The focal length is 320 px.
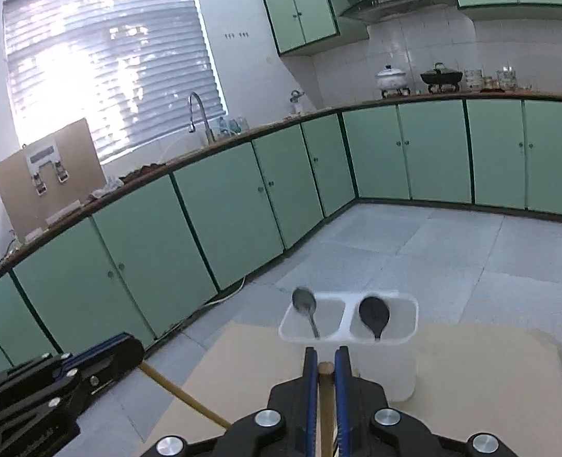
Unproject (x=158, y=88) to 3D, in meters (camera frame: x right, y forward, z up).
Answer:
(-0.825, 1.855, 0.937)

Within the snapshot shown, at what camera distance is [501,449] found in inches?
1.72

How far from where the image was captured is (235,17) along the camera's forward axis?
2138mm

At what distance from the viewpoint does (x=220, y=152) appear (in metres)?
1.588

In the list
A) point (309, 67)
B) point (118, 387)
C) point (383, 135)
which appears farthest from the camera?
point (309, 67)

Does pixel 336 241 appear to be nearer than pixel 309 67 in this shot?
Yes

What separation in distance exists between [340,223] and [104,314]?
160.3 centimetres

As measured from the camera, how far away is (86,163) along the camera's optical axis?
1.329 m

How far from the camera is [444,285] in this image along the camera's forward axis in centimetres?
124.4

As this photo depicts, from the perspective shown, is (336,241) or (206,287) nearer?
(206,287)

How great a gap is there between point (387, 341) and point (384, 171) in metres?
2.094

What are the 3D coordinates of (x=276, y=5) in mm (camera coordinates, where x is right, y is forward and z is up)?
(-117, 2228, 1916)

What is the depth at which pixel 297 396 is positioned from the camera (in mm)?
81

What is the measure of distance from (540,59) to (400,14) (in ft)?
3.600

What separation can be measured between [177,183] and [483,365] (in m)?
1.422

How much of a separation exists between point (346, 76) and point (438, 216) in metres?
1.564

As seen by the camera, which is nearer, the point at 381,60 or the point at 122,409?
the point at 122,409

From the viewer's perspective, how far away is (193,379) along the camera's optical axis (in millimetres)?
474

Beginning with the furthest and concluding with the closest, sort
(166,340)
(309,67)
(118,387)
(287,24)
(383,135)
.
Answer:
(309,67)
(287,24)
(383,135)
(166,340)
(118,387)

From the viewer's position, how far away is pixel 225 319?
1.511 meters

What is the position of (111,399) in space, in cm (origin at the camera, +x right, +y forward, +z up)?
(-82.5, 117.1, -74.6)

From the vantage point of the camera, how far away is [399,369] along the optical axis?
0.297m

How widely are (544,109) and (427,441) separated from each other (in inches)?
76.09
